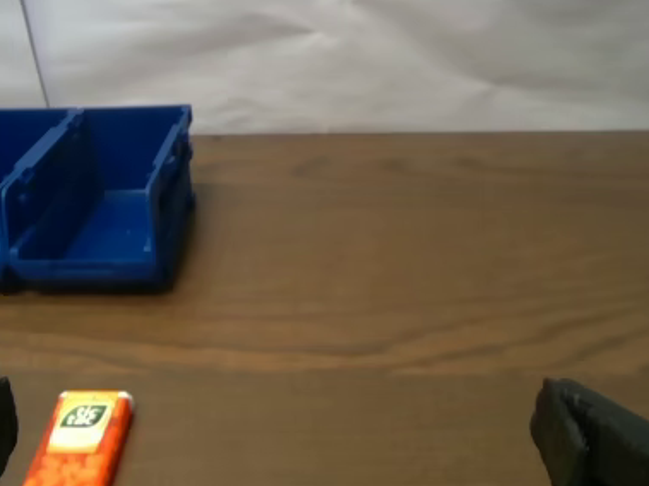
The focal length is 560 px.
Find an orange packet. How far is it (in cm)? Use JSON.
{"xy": [71, 474], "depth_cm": 25.4}
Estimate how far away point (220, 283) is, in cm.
40.0
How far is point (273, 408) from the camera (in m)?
0.304
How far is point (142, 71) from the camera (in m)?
0.573
